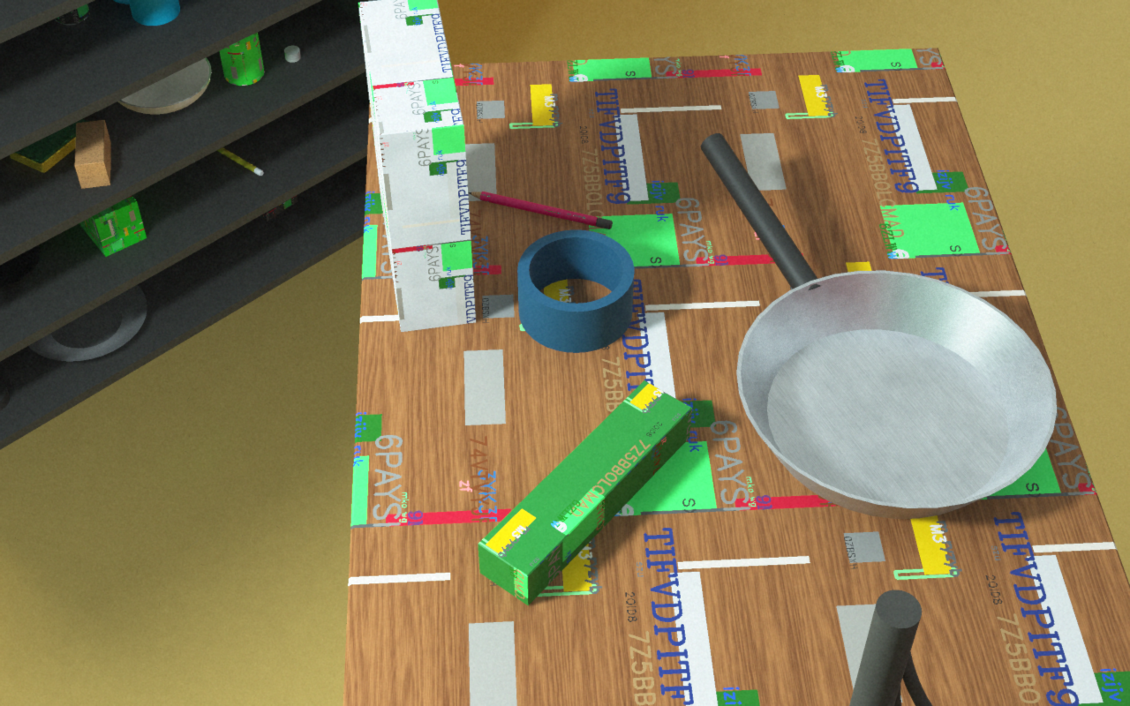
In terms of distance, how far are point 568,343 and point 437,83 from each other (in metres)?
0.24

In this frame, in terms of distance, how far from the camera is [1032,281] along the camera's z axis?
262.9cm

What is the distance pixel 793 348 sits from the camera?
1.27m

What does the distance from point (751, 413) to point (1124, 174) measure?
1.88 metres

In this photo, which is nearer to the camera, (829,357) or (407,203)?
(407,203)

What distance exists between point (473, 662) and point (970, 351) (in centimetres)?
47.8

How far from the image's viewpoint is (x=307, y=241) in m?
2.67

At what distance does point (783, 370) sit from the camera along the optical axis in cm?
125.5

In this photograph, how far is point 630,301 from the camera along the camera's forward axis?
4.181 feet

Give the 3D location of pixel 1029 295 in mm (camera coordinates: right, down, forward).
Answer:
(770, -96, 2606)

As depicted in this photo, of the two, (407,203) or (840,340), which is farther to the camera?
(840,340)

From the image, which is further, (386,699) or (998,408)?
(998,408)

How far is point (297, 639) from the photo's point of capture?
2.16 metres

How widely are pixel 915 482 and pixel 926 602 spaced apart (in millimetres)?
104

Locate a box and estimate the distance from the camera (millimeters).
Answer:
[583, 492], 1131 millimeters

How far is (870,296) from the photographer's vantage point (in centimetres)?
127.7

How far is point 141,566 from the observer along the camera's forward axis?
224.0 cm

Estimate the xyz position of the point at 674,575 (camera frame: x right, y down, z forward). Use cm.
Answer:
(7.8, 16.0, 112.7)

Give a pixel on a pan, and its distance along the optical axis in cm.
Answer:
(885, 379), 124.8 cm
